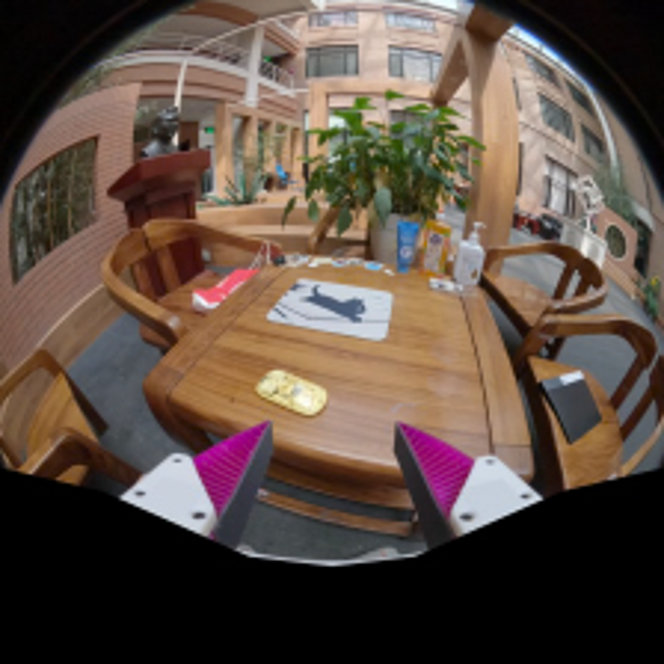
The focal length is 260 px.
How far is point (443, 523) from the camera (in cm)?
6.4
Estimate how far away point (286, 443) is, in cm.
32.1
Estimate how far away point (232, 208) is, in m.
2.360
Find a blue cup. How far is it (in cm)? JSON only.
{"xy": [407, 241], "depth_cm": 71.9}
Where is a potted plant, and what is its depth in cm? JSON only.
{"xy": [386, 149], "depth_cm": 95.3}
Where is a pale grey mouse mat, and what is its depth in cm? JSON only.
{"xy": [315, 318], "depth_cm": 55.6}
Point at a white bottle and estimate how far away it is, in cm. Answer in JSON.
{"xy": [466, 262], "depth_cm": 68.4}
